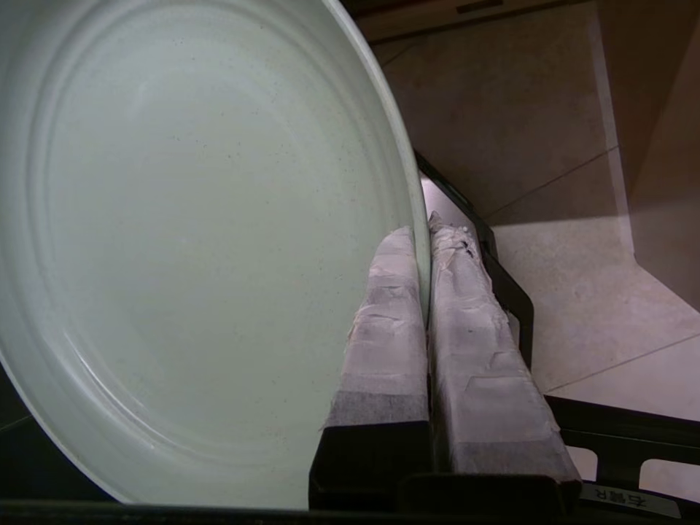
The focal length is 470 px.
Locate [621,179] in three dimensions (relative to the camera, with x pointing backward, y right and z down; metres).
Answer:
(-0.737, 0.443, -0.135)

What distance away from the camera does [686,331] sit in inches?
29.07

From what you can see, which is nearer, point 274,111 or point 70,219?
point 274,111

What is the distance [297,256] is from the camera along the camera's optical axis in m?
0.171

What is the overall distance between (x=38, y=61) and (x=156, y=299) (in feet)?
0.320

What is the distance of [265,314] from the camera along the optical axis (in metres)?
0.182

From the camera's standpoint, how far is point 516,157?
797 millimetres

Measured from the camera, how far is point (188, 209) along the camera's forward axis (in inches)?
7.32

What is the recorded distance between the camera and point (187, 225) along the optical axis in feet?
0.617

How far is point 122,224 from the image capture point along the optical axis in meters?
0.198

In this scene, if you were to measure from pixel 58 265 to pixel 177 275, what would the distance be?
0.055 metres

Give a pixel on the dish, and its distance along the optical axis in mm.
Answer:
(170, 234), 192 mm

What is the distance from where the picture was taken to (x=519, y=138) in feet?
2.591

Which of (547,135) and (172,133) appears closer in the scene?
(172,133)

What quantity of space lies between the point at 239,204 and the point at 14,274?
0.343ft

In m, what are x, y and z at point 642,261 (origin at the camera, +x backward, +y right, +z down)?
(-0.669, 0.436, -0.002)

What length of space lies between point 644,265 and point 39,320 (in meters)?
0.728

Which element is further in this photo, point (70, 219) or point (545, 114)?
point (545, 114)
